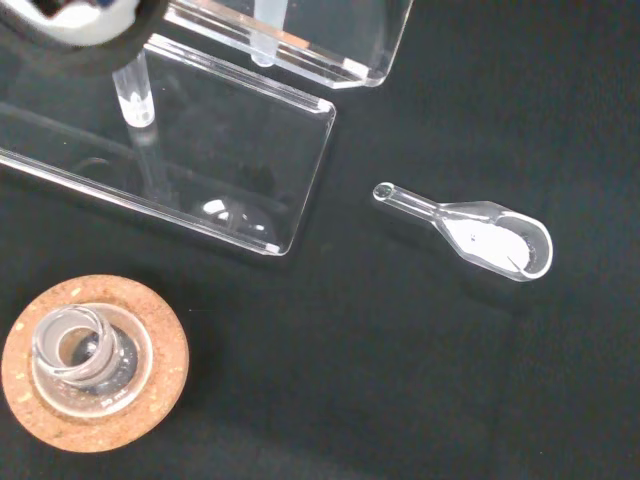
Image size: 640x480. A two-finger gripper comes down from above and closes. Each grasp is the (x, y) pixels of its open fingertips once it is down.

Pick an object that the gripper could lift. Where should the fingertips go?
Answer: [[462, 257], [501, 199]]

